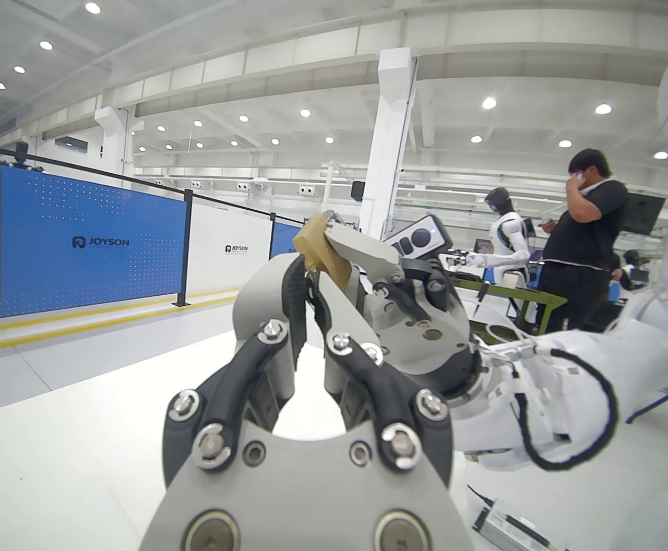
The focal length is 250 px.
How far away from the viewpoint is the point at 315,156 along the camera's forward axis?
631.0 cm

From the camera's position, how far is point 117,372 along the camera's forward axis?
436 mm

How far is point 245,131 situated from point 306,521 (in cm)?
727.7

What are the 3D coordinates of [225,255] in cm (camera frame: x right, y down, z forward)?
(-109.4, -28.0, 301.1)

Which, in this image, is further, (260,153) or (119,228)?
(260,153)

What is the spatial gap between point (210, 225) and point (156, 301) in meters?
0.948

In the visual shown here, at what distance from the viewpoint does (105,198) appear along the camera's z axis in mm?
1765

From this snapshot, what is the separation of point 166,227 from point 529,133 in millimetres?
6224

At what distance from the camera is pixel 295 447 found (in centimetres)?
6.2

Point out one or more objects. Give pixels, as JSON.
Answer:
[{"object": "lock", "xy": [322, 254]}]

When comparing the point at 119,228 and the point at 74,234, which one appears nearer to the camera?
the point at 74,234

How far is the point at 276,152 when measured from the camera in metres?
6.506

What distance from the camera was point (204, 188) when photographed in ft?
22.619

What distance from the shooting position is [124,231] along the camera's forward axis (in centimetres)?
193.9

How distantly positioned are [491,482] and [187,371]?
1.344m

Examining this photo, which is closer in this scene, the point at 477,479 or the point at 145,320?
the point at 477,479

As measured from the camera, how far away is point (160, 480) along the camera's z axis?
0.270 metres

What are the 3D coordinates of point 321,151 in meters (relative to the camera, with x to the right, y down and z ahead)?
(0.129, -3.206, 6.241)
